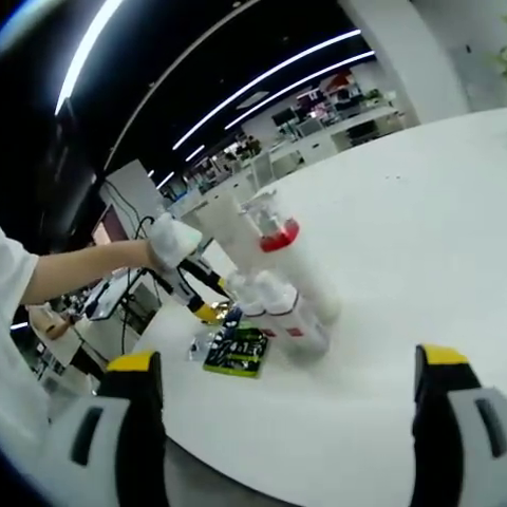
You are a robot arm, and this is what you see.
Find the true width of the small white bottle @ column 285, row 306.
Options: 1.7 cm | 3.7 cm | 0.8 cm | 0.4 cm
3.7 cm
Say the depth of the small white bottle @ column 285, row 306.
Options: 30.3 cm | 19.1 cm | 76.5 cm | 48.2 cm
19.1 cm
